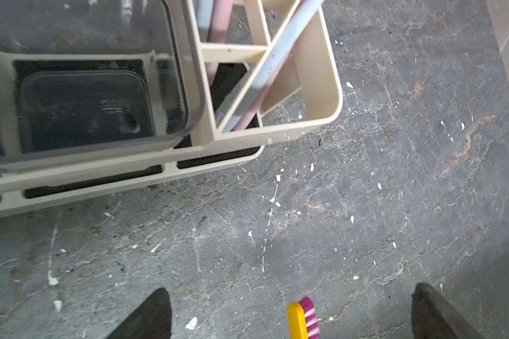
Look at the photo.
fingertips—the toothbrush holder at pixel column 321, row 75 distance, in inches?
Roughly 4.4 in
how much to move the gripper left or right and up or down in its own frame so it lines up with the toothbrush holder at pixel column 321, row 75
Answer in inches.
Right by 0.6 in / up by 1.6 in
